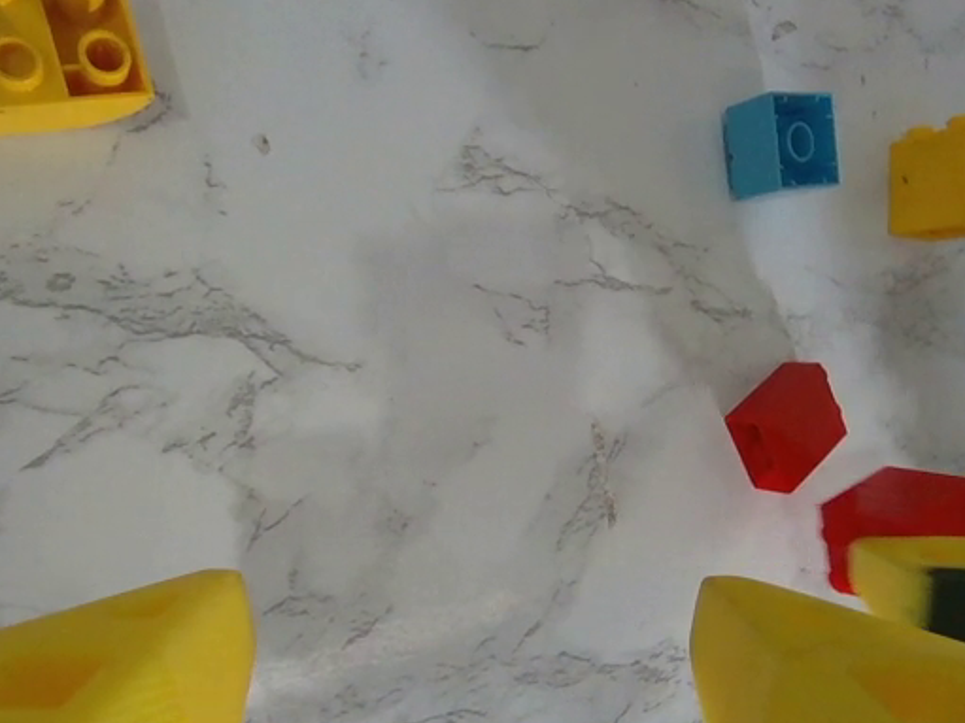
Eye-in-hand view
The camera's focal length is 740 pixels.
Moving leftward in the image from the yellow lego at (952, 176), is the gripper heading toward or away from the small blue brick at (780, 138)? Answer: Toward.
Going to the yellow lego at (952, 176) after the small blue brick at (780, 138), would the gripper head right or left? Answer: Right.
